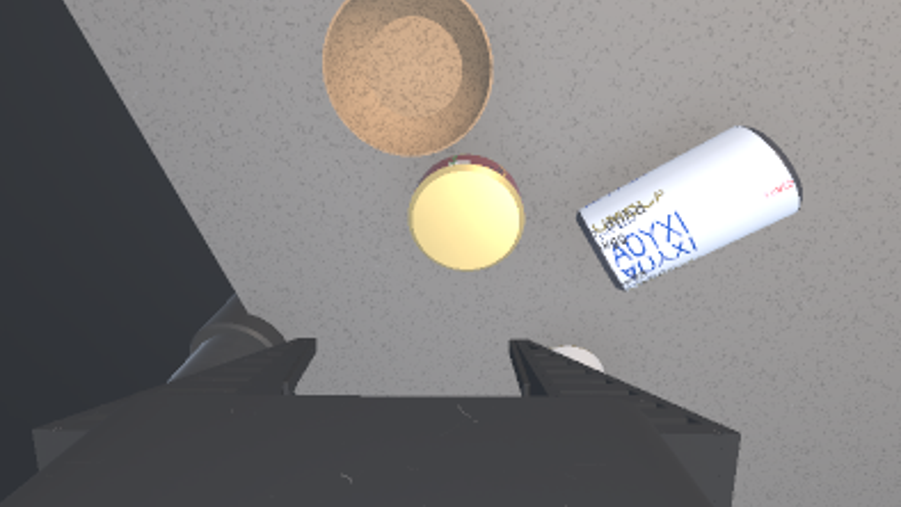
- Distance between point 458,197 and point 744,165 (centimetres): 17.6
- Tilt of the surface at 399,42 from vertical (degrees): 90
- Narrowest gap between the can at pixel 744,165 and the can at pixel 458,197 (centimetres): 3.7
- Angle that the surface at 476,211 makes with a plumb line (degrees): 90
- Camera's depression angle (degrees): 62
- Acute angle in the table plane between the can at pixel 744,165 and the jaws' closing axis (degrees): 34
